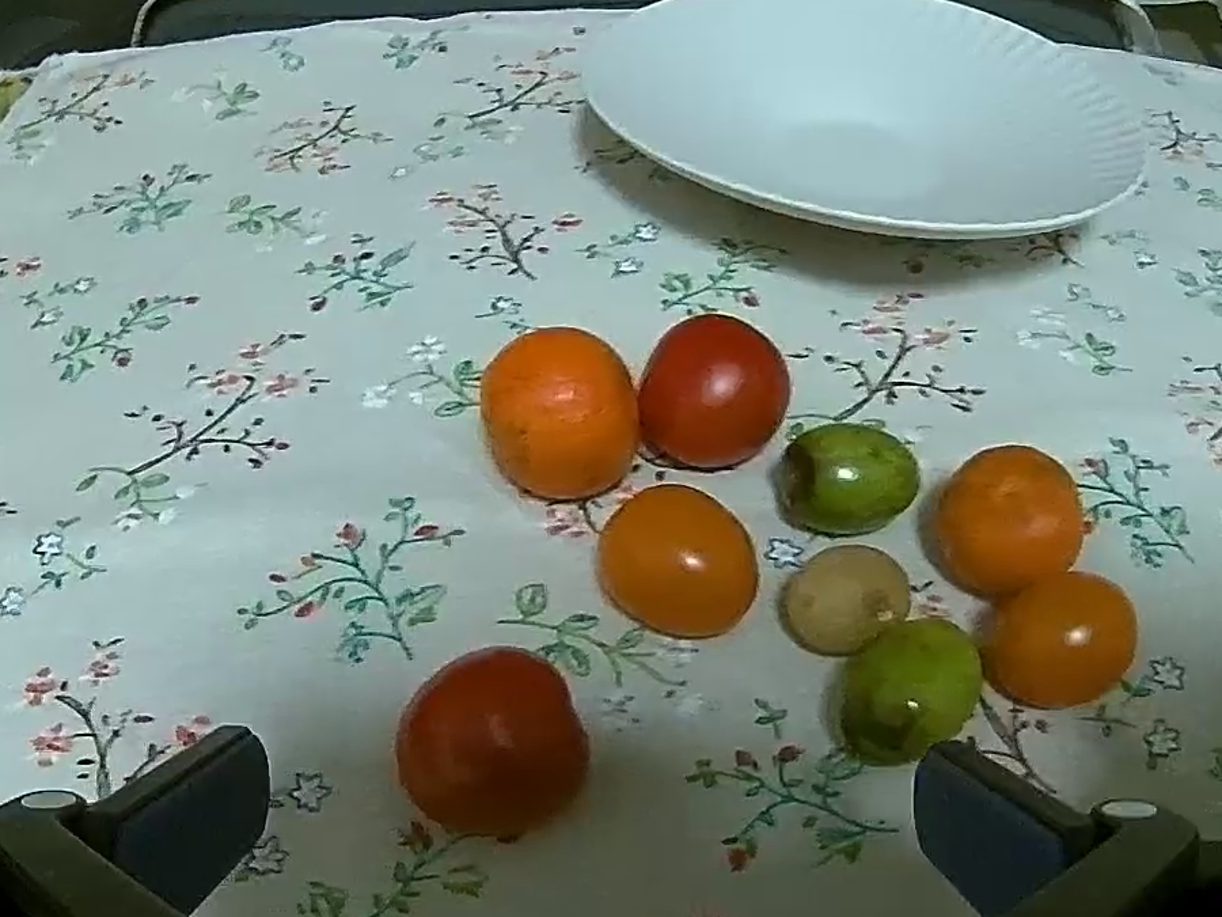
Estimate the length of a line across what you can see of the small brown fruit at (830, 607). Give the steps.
Real size ≈ 2.9 cm
Edges: (791, 636), (895, 560)
Size in the image = √((895 - 791)² + (636 - 560)²) = 129 px
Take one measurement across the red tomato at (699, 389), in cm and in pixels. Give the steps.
Real size ≈ 3.8 cm
Edges: (646, 363), (777, 428)
Size in the image = √((777 - 646)² + (428 - 363)²) = 146 px
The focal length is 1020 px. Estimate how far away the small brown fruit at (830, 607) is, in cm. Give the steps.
Distance from the camera = focal length × real size / size in the image = 1020 × 2.9 / 129 = 22.9 cm
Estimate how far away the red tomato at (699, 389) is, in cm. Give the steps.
Distance from the camera = focal length × real size / size in the image = 1020 × 3.8 / 146 = 26.5 cm
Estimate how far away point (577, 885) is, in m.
0.19
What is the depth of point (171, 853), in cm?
11.0
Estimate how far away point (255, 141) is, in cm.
38.6
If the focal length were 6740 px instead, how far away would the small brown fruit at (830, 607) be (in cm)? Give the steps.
Distance from the camera = focal length × real size / size in the image = 6740 × 2.9 / 129 = 151.5 cm
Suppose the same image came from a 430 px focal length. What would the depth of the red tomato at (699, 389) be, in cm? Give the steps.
Distance from the camera = focal length × real size / size in the image = 430 × 3.8 / 146 = 11.2 cm
